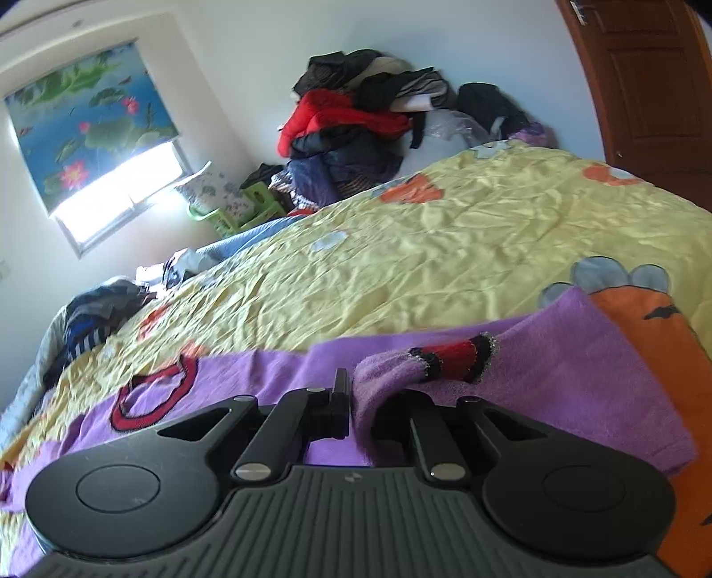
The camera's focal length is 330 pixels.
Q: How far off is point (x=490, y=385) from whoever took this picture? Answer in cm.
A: About 14.8 cm
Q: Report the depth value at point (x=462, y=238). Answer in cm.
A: About 28.9 cm
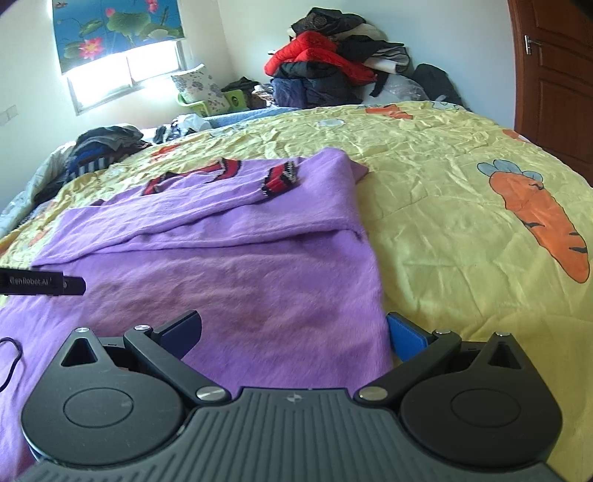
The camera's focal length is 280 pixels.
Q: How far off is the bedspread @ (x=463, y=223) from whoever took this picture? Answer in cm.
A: About 20.7 cm
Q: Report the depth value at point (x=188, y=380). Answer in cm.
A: About 6.0 cm
